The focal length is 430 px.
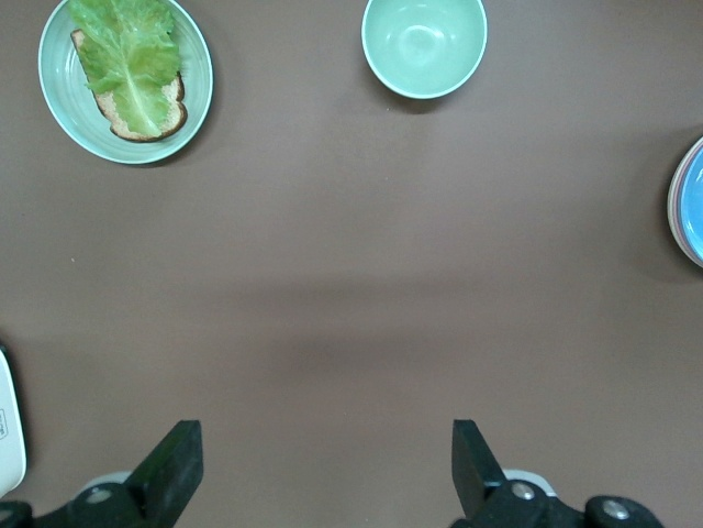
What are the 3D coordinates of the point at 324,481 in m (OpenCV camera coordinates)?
(-0.043, 0.303, 0.604)

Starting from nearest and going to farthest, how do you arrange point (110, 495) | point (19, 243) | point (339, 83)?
1. point (110, 495)
2. point (339, 83)
3. point (19, 243)

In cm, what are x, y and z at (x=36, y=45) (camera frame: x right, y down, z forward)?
(-38.0, -26.6, 50.6)

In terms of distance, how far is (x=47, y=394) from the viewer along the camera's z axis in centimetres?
58.2

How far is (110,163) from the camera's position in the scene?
529mm

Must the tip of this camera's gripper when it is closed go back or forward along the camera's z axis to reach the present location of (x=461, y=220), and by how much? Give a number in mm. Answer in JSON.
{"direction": "forward", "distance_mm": 376}

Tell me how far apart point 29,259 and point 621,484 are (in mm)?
869

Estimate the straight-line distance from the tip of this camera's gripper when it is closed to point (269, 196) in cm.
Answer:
41.3

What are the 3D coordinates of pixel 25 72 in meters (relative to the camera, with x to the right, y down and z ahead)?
(-0.397, -0.237, 0.511)

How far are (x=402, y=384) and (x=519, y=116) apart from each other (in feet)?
1.229

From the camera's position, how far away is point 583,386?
0.579 metres

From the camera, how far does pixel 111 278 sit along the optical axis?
554 mm

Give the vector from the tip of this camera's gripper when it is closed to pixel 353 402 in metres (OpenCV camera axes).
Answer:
(0.008, 0.120, 0.418)

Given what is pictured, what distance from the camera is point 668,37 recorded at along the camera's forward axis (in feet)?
1.653

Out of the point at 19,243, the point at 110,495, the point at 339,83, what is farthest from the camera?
the point at 19,243

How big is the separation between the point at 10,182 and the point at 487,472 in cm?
65.0

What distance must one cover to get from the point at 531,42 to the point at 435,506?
63.0cm

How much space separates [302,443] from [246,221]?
31.6 cm

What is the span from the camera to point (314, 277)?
553 millimetres

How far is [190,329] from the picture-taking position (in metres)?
0.566

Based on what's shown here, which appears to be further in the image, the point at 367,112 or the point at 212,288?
the point at 212,288

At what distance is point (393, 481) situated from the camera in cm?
60.4

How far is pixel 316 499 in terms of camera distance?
60.9 centimetres

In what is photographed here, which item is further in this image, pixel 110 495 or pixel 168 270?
pixel 168 270

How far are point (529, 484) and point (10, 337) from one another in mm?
686

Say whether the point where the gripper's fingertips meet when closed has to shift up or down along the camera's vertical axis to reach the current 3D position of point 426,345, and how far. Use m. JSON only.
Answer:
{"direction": "down", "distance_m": 0.041}
